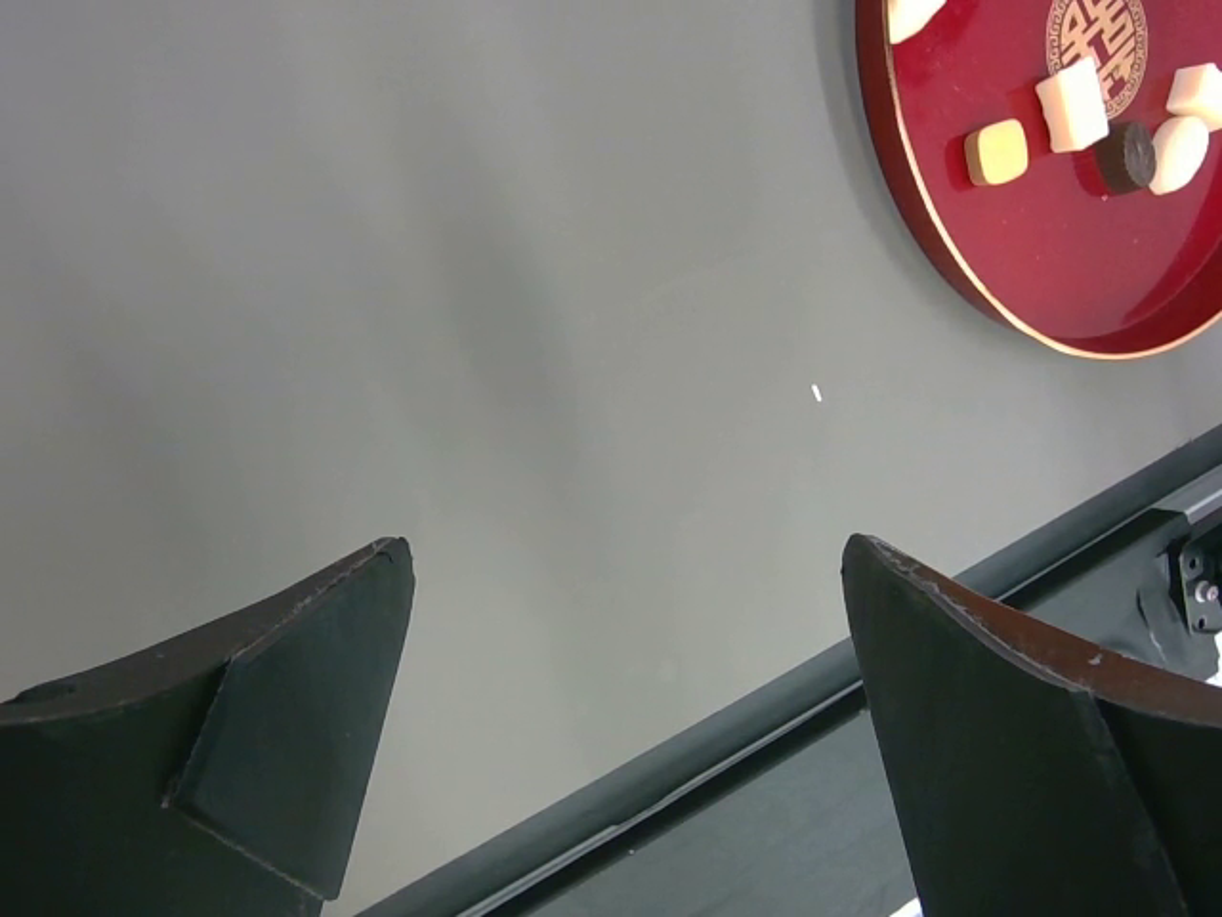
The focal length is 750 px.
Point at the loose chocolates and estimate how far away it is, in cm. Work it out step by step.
Location: (1070, 106)
Endpoints: (1063, 69), (1084, 148)
Size in pixels = √((1084 - 1063)² + (148 - 69)²) = 82 px
Actual size ≈ 3.7 cm
Depth = focal length · actual size / size in pixels = 750 · 3.7 / 82 = 33.8 cm
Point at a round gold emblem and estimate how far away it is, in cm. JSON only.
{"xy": [1093, 29], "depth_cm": 35.6}
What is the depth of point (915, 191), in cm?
30.7
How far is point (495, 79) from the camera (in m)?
0.260
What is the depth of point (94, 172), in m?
0.221
